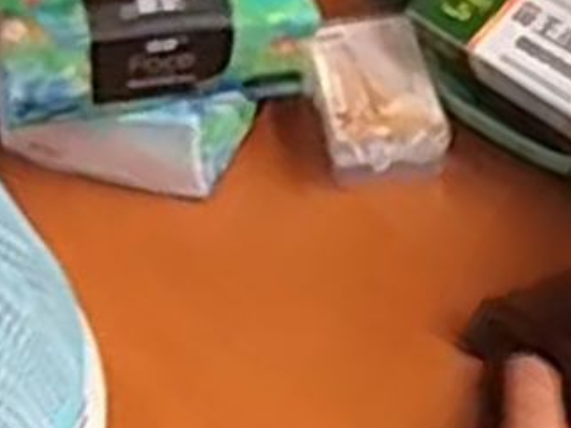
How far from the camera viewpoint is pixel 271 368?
573mm

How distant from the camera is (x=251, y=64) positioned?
23.64 inches

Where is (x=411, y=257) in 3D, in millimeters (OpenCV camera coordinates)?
(54, 19, 606)

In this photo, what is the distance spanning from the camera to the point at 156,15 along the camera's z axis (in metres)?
0.579

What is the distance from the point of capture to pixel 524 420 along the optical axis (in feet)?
1.675

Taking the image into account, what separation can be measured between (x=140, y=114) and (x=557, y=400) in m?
0.210

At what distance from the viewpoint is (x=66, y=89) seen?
582mm

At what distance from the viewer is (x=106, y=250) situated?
604mm

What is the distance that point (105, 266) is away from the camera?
59.8 centimetres

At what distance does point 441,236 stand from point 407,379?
0.077 meters

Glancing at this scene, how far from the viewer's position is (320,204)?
2.059 ft

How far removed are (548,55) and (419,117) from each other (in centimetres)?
6.2

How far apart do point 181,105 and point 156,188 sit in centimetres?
4.3

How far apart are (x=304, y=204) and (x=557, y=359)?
0.141 meters

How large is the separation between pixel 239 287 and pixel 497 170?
0.432ft

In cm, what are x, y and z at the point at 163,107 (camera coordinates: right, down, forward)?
(-5.1, -4.4, 59.5)

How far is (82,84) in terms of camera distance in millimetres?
582

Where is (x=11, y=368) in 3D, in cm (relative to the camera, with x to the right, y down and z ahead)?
(-9.6, 5.4, 50.1)
